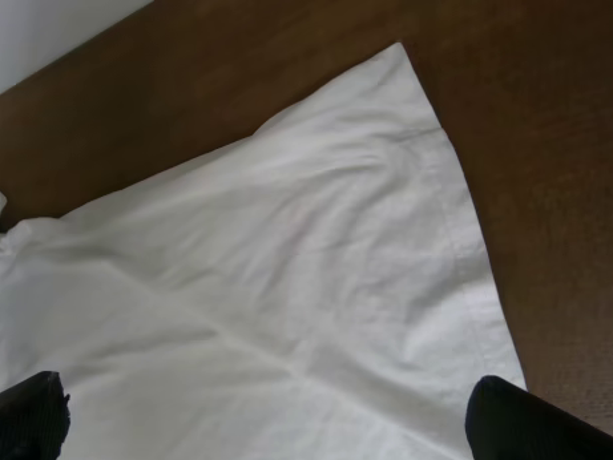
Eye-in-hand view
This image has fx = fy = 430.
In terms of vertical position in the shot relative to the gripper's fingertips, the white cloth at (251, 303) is further up.
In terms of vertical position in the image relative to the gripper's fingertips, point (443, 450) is further down.
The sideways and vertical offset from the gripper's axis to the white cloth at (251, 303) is 1in to the left and 5in down.
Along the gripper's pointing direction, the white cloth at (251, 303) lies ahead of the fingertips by 9in.
